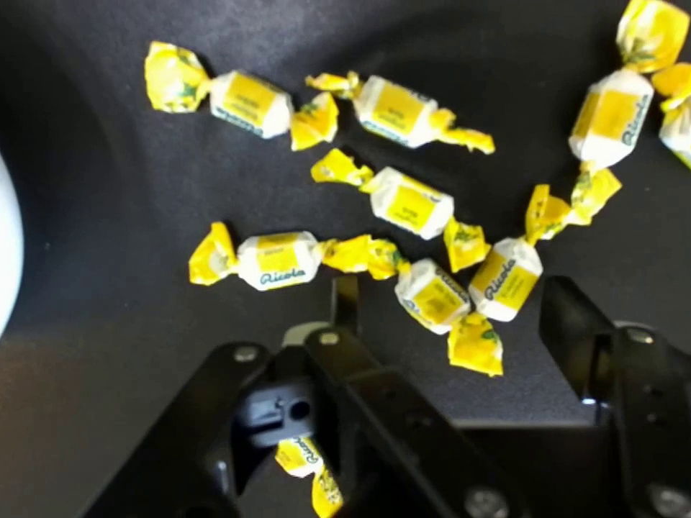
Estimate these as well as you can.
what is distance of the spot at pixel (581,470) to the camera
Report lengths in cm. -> 8.5 cm
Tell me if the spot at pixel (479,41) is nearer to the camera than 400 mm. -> yep
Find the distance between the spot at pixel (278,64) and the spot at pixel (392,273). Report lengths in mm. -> 73 mm
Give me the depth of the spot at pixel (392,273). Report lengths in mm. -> 172 mm
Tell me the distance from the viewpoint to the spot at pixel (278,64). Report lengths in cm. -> 15.7 cm
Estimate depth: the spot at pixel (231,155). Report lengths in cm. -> 16.6 cm
